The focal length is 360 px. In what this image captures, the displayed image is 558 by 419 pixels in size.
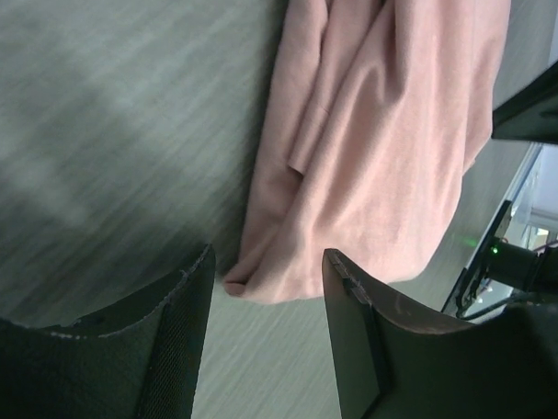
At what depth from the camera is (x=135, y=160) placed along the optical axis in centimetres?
11.7

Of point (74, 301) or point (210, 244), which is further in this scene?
point (210, 244)

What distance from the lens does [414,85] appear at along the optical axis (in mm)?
160

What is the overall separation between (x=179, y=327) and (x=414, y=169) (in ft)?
0.48

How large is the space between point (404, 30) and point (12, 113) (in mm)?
130

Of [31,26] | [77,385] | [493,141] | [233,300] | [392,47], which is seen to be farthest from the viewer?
[493,141]

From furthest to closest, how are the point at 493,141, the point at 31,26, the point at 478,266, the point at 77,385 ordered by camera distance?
the point at 478,266 → the point at 493,141 → the point at 31,26 → the point at 77,385

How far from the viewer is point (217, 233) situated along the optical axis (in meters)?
0.15

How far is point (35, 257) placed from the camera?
10.4cm

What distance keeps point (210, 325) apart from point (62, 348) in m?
0.13

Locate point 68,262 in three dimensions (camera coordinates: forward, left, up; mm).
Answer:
(111, 65, -16)

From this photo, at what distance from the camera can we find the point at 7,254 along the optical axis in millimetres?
98

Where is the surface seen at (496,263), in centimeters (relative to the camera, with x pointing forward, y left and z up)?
(54.0, -32.8, -8.1)

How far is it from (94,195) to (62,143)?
1.8 centimetres

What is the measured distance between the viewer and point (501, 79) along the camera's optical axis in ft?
1.25

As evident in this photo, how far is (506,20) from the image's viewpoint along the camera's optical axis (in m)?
0.25

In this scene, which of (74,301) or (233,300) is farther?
(233,300)

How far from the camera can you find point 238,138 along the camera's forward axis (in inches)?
5.73

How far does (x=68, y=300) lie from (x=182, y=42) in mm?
91

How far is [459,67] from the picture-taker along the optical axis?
7.69 inches

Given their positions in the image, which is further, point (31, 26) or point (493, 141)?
point (493, 141)

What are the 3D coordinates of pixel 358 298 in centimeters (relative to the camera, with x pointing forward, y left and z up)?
(9.0, -2.0, -2.2)

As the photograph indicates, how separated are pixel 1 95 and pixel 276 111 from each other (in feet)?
0.29
